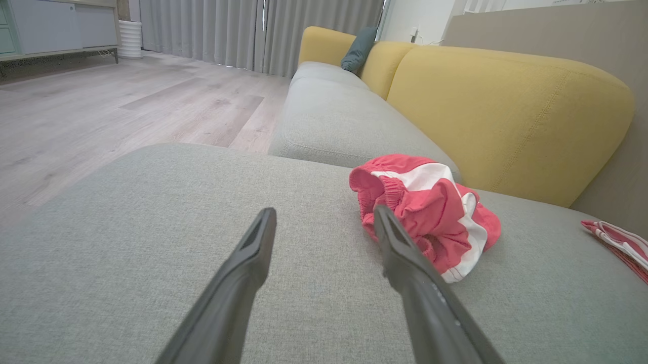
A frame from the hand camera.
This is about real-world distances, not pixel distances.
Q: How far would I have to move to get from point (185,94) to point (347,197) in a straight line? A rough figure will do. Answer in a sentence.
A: Measured in 3D, the distance from point (185,94) to point (347,197) is 2082 mm.
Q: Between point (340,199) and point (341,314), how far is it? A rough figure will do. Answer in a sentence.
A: The real-world distance between point (341,314) and point (340,199) is approximately 174 mm.
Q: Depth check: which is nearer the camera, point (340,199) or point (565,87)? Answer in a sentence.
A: Of the two, point (340,199) and point (565,87), the one nearest the camera is point (340,199).
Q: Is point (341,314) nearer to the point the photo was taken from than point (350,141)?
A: Yep
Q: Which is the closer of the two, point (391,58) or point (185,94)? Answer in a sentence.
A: Between point (391,58) and point (185,94), the one that comes first in depth is point (391,58).
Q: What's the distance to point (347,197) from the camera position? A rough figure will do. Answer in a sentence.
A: The estimated depth of point (347,197) from the camera is 368 mm.
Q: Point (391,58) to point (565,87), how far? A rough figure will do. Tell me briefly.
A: The straight-line distance between point (391,58) and point (565,87) is 1271 mm.
